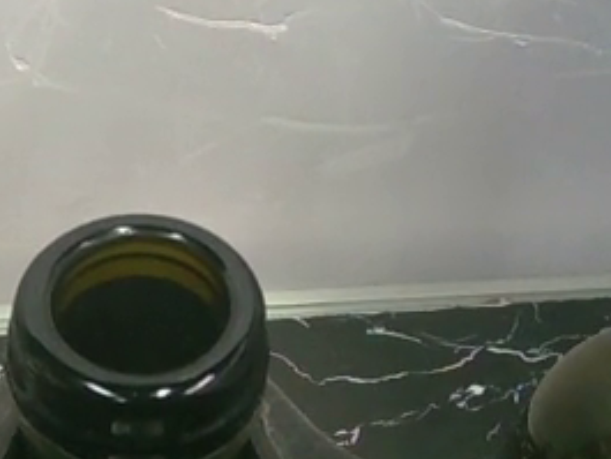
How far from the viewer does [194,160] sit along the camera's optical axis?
18.11 inches

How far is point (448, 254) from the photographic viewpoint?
0.548 meters

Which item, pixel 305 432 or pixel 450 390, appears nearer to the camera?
pixel 305 432

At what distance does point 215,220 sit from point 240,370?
39.2 cm

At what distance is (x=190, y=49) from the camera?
41.4cm

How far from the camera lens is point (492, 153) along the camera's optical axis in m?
0.500

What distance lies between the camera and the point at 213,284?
11.2cm

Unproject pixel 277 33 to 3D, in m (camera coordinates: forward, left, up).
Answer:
(0.418, 0.014, 0.089)

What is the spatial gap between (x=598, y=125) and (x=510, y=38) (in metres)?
0.085

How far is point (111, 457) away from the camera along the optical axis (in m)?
0.100

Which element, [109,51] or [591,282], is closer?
[109,51]

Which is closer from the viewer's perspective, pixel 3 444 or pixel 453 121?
pixel 3 444

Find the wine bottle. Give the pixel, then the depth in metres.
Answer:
[137,386], 0.096 metres

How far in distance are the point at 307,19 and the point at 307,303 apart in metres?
0.157

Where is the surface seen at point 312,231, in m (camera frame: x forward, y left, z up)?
(0.512, -0.002, -0.001)

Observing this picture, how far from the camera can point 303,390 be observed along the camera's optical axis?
1.462 feet

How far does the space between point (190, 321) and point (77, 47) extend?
0.310 m

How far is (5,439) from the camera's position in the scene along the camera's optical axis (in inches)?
4.00
